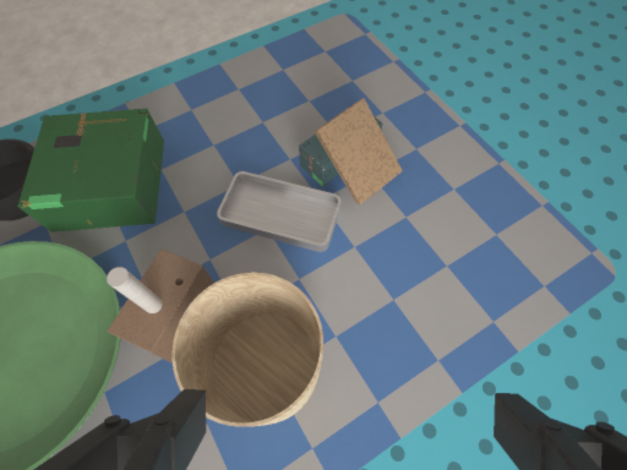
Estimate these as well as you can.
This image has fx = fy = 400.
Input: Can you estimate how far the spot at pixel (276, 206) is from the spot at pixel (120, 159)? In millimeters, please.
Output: around 135 millimeters
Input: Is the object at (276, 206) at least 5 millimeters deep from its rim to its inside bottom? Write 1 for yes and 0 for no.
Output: 1
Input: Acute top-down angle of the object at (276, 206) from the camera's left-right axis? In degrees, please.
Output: around 17 deg
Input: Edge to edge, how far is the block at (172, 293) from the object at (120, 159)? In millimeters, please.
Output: around 61 millimeters
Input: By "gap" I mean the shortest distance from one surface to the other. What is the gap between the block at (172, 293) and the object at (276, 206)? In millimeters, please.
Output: around 55 millimeters
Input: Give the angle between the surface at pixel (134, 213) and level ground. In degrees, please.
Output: around 90 deg
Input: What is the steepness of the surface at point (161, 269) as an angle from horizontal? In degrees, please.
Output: around 0 deg
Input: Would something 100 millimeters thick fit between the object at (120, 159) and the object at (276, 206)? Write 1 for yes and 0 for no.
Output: 0
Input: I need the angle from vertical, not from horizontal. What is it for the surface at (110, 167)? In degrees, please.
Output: around 90 deg
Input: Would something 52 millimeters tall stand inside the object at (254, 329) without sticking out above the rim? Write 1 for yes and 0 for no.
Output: 1
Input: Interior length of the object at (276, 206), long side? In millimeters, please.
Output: around 95 millimeters
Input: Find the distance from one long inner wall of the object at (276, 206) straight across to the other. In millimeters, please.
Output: around 47 millimeters
